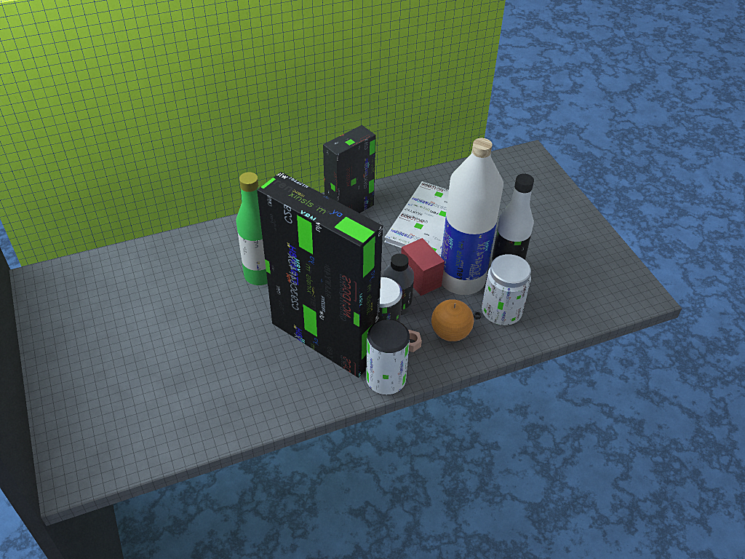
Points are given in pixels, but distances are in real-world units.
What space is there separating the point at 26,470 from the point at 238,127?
2.858 ft

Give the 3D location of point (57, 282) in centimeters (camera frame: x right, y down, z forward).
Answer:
(-57.6, 0.6, 146.0)

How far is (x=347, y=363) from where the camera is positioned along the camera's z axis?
1.32m

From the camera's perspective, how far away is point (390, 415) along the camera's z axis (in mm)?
2265

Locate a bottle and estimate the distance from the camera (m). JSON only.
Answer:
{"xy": [516, 221], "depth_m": 1.367}

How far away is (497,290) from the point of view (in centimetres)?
135.1

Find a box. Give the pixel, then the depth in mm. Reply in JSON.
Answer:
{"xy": [351, 169], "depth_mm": 1498}

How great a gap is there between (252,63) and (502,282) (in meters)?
0.71

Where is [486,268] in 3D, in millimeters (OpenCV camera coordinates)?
(205, -19, 1437)

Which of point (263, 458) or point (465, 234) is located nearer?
point (465, 234)

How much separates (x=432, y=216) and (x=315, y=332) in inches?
15.48

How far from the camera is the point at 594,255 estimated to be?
153.5cm

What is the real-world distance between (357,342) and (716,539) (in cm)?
131.2

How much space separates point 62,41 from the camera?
1460 millimetres

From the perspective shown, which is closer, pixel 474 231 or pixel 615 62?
pixel 474 231

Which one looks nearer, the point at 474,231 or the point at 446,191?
the point at 474,231

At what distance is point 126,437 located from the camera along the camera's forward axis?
49.10 inches

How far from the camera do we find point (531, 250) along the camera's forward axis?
1541mm

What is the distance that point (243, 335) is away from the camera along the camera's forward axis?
4.552 feet
